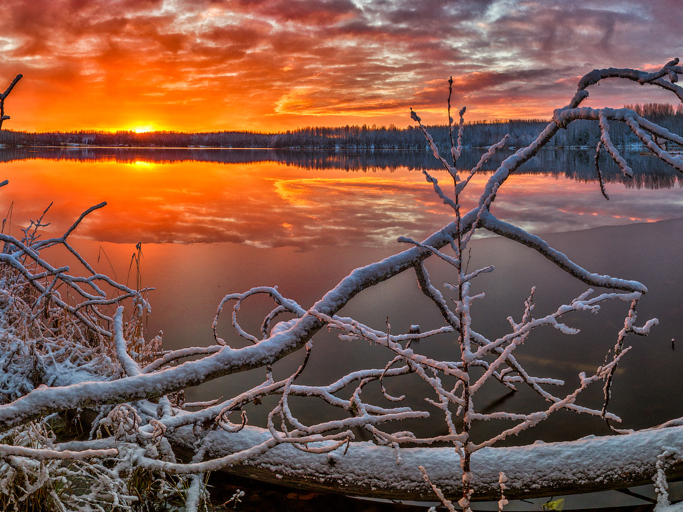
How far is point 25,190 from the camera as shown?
23388 millimetres

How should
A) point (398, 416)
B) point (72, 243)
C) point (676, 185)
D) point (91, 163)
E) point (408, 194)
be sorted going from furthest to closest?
1. point (91, 163)
2. point (676, 185)
3. point (408, 194)
4. point (72, 243)
5. point (398, 416)

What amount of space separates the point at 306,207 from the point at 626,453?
1574cm

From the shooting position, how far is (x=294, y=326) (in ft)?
9.81

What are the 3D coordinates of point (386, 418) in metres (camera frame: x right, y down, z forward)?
(0.24, 0.92, 3.66)

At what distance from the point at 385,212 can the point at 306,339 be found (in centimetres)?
1546

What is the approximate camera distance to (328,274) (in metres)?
11.4

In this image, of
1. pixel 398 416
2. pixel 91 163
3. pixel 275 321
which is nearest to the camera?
pixel 398 416

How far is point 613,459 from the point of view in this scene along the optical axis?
4.36m

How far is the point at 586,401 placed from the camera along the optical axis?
714cm

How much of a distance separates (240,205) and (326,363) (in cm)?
1321

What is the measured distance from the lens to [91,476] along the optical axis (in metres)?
4.29

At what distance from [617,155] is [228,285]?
8.06 meters

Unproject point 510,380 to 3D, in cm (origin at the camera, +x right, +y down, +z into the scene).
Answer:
(134, 102, 537)

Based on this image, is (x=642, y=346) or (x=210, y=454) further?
(x=642, y=346)

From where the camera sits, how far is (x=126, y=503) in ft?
13.7

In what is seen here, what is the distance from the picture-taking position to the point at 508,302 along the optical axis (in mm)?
10095

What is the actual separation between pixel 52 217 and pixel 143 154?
167ft

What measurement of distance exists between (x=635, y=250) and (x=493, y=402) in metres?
8.73

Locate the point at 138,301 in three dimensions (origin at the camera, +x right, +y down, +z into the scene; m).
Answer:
(-2.08, 0.46, 6.31)

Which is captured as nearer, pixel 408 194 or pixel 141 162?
pixel 408 194

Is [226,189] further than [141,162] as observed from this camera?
No

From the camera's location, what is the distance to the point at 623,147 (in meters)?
52.7
